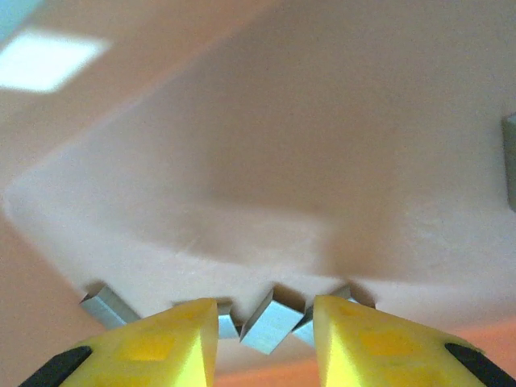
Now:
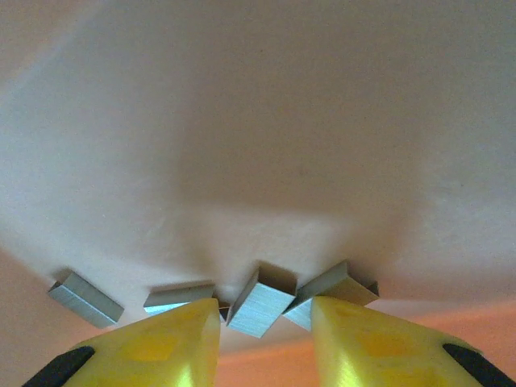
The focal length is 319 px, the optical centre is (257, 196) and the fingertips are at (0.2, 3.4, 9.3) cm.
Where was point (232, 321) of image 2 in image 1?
[245, 337]
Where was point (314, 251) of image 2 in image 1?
[321, 275]
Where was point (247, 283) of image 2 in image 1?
[261, 302]
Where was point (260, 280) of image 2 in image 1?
[274, 298]
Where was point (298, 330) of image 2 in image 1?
[306, 349]
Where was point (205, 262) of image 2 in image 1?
[226, 281]
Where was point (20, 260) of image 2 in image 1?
[58, 272]
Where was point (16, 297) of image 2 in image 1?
[47, 307]
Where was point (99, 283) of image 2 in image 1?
[127, 297]
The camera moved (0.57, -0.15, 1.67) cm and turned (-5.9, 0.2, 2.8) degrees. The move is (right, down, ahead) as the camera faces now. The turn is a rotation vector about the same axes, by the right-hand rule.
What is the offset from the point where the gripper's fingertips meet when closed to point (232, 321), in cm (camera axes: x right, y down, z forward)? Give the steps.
In image 1: (245, 337)
Lens distortion: small
Corrected for the turn = (245, 337) rotated by (5.9, -0.2, -2.8) degrees = (250, 300)
Disparity in y = 300 - 321 = -21 px
Pixels from centre = 300 - 196 = 104 px
Depth = (focal length × move down - pixels from centre × move ahead) / disparity = (319 × (-0.15) - 104 × 1.67) / (-21) = (-47.85 - 173.68) / (-21) = -221.53 / (-21) = 10.5 cm
Right of the camera = (x - centre x) × depth / focal length = (232 - 257) × 10.5 / 319 = -0.8 cm
Down from the camera = (y - centre y) × depth / focal length = (321 - 196) × 10.5 / 319 = 4.1 cm
Offset = (right, down, depth) - fingertips = (-0.8, 4.1, 10.5) - (0.2, 3.4, 9.3) = (-1.0, 0.7, 1.2) cm
Between the fingers? maybe
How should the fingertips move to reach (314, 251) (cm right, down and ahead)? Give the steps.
In image 1: (321, 275)
Lens distortion: small
Corrected for the turn = (321, 275) rotated by (5.9, -0.2, -2.8) degrees = (322, 238)
Disparity in y = 238 - 251 = -13 px
Pixels from centre = 238 - 196 = 42 px
Depth = (focal length × move down - pixels from centre × move ahead) / disparity = (319 × (-0.15) - 42 × 1.67) / (-13) = (-47.85 - 70.14) / (-13) = -117.99 / (-13) = 9.1 cm
Right of the camera = (x - centre x) × depth / focal length = (314 - 257) × 9.1 / 319 = 1.6 cm
Down from the camera = (y - centre y) × depth / focal length = (251 - 196) × 9.1 / 319 = 1.6 cm
Offset = (right, down, depth) - fingertips = (1.6, 1.6, 9.1) - (0.2, 3.4, 9.3) = (1.4, -1.8, -0.2) cm
Between the fingers? maybe
